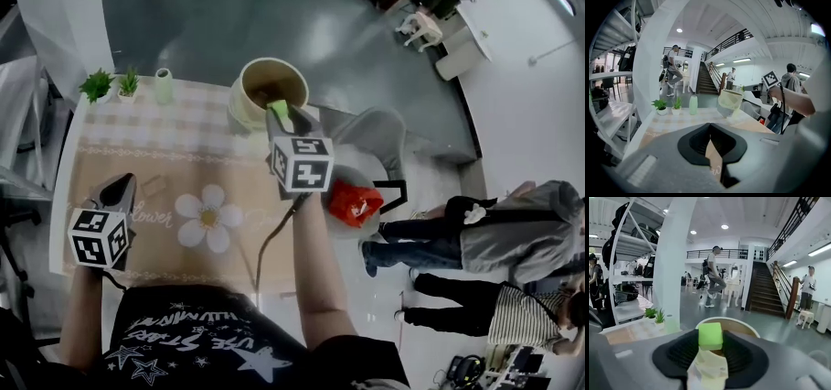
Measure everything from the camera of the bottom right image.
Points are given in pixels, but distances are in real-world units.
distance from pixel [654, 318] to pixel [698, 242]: 7.02 metres.
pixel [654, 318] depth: 0.44 metres.
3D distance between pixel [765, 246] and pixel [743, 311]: 5.11 metres.
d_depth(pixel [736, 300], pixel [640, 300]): 1.52 metres.
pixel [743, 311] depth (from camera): 2.15 metres.
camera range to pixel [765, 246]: 4.13 metres.
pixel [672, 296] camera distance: 0.83 metres.
